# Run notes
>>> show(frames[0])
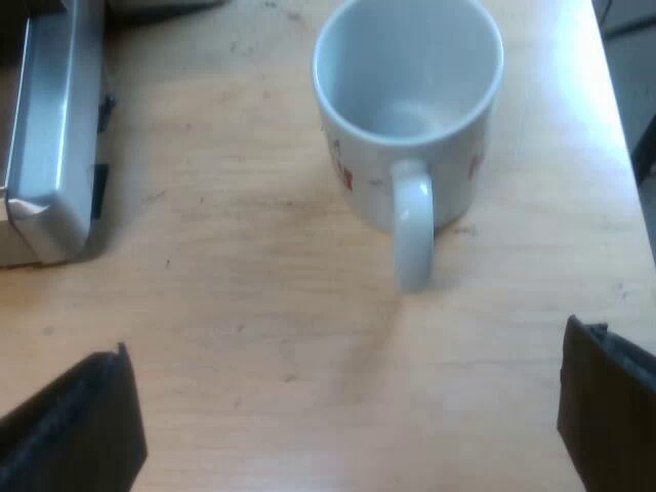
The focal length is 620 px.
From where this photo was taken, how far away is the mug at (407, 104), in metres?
0.343
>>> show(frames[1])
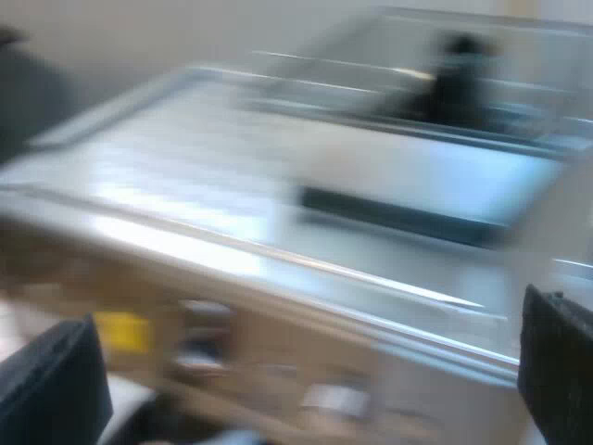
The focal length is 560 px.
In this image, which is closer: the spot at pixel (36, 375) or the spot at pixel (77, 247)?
spot at pixel (36, 375)
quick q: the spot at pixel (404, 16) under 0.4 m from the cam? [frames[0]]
Yes.
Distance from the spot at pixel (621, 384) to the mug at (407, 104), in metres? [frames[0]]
0.272
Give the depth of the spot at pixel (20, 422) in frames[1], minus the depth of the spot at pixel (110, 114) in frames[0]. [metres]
-0.312
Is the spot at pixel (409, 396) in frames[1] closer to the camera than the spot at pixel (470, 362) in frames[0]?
Yes.
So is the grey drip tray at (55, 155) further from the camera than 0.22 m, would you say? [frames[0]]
Yes.
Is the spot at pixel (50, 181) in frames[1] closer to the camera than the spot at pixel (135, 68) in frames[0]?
Yes.
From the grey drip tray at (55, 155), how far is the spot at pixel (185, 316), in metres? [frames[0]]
0.104
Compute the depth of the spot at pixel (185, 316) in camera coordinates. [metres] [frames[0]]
0.334
